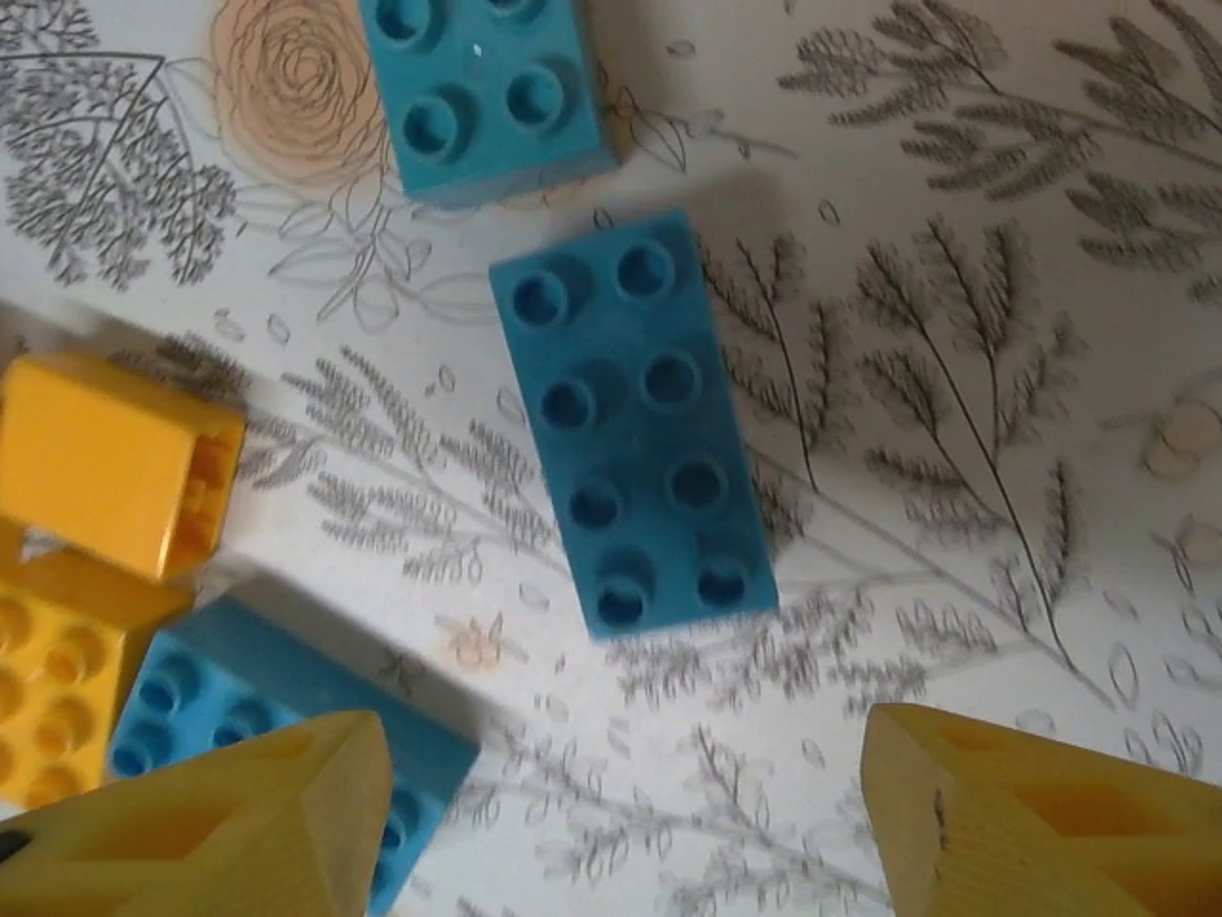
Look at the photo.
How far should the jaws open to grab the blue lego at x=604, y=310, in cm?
3.0 cm
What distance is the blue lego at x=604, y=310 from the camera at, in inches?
4.4 in
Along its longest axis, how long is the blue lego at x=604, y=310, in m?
0.061 m
